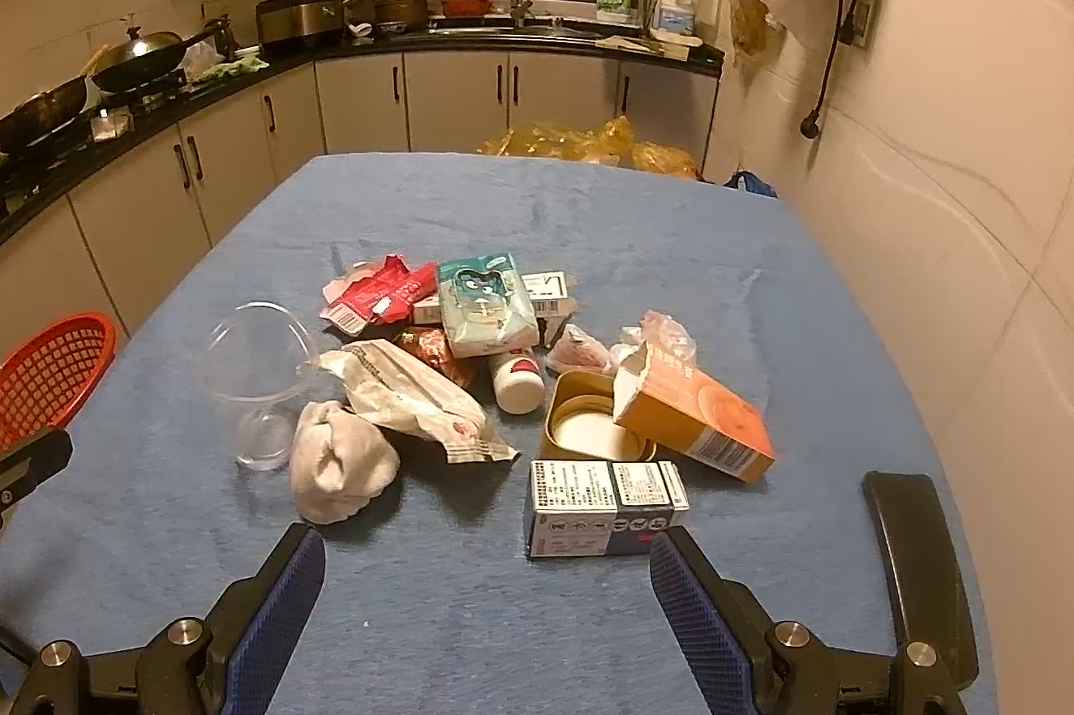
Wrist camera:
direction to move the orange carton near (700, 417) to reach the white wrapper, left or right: left
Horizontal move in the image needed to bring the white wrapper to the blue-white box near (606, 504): right.
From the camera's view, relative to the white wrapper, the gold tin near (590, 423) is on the right.
